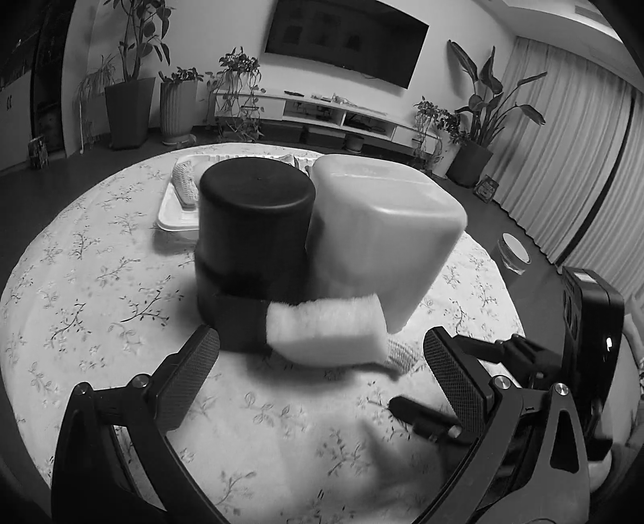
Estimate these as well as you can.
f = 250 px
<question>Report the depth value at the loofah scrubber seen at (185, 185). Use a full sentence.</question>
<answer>The loofah scrubber seen at (185, 185) is at a depth of 254 millimeters.</answer>
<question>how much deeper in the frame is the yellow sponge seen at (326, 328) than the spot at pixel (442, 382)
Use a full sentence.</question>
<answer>The yellow sponge seen at (326, 328) is more remote from the camera than the spot at pixel (442, 382) by 43 millimeters.</answer>
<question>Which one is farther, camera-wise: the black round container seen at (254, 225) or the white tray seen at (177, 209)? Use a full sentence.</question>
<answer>Of the black round container seen at (254, 225) and the white tray seen at (177, 209), the more distant from the viewpoint is the white tray.</answer>
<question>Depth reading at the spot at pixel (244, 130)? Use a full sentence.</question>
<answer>From the lens, the spot at pixel (244, 130) is about 1534 millimeters away.</answer>
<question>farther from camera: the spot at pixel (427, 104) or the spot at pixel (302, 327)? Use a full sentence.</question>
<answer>In terms of distance to the camera, between the spot at pixel (427, 104) and the spot at pixel (302, 327) the larger belongs to the spot at pixel (427, 104).</answer>
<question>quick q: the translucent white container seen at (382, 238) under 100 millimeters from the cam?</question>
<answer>nope</answer>
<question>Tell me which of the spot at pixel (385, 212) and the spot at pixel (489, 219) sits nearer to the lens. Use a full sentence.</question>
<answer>Comparing the spot at pixel (385, 212) and the spot at pixel (489, 219), the smaller distance from the camera belongs to the spot at pixel (385, 212).</answer>
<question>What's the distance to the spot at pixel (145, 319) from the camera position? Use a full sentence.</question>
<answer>The spot at pixel (145, 319) appears at a camera distance of 161 millimeters.</answer>
